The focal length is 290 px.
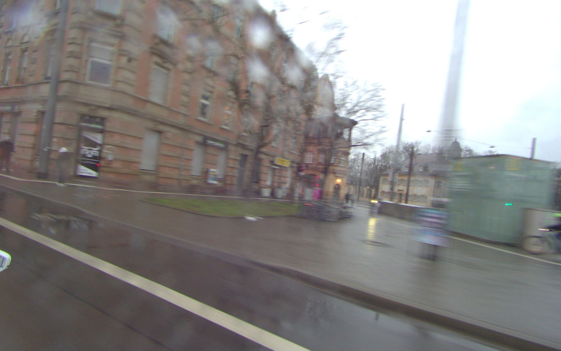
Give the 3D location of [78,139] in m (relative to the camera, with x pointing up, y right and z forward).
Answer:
(2.18, -10.47, 14.82)

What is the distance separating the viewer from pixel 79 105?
574 inches

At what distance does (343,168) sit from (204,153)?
27048 mm

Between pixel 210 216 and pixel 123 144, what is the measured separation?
28.1ft

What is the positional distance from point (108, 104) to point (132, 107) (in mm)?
1143

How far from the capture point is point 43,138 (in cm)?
1352

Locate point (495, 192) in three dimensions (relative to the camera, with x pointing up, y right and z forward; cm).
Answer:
(-40, 1028, 1387)

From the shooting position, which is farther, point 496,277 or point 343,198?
point 343,198

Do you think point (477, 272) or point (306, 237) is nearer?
point (477, 272)

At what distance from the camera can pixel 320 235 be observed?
9.30 meters

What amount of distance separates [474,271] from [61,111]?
18424mm

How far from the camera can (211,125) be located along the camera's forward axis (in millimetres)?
21311

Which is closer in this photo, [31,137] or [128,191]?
[128,191]

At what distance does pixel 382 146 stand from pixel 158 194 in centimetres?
2012

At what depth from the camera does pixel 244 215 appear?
11.5m

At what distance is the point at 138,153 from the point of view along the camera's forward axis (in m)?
16.3

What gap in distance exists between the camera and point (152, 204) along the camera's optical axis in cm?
1120

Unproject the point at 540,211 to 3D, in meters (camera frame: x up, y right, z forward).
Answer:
(-1.18, 11.29, 12.56)

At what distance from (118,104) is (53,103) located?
8.77 ft

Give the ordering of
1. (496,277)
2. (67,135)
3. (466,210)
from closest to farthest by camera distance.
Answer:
(496,277) → (67,135) → (466,210)

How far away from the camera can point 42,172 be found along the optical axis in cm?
1353

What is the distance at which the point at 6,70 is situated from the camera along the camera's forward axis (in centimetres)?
1889

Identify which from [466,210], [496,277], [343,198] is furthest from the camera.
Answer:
[343,198]
